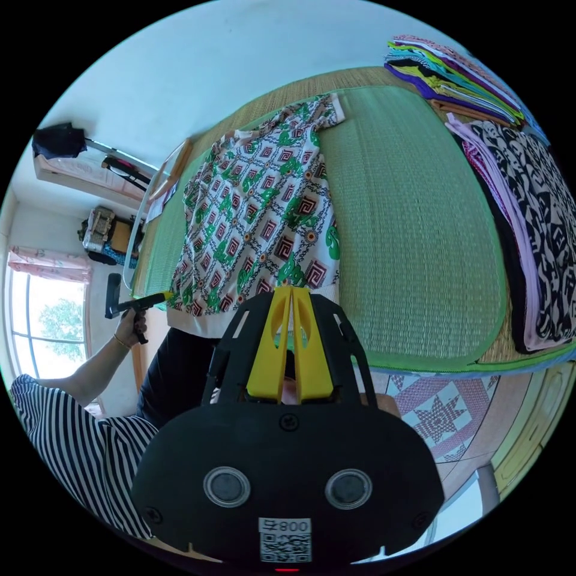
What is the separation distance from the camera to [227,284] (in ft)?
1.19

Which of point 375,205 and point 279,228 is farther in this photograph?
point 279,228

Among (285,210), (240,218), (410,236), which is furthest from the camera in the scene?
(240,218)

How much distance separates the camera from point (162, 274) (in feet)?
1.99

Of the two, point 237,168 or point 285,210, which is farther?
point 237,168

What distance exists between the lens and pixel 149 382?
1.186 feet

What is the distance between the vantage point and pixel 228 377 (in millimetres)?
62

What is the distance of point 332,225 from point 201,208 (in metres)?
0.48

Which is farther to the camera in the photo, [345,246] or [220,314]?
[220,314]

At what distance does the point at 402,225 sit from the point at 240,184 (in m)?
0.42

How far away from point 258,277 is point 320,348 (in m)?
0.27

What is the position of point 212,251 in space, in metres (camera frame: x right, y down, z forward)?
(-0.210, -0.111, 0.423)

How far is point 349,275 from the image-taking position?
0.812 feet

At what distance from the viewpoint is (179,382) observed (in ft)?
1.26

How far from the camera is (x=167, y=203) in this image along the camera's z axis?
2.417 ft

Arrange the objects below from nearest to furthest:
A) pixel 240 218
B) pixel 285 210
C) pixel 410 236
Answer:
pixel 410 236, pixel 285 210, pixel 240 218

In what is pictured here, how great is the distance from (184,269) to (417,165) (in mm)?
647

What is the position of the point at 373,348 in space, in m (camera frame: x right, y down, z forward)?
(0.120, 0.080, 0.215)

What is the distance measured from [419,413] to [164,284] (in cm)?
132.3

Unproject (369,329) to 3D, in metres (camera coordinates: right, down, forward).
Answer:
(0.114, 0.053, 0.222)

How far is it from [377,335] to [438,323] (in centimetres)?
9.3

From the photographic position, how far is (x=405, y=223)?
0.21 m

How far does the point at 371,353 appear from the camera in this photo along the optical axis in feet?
0.71
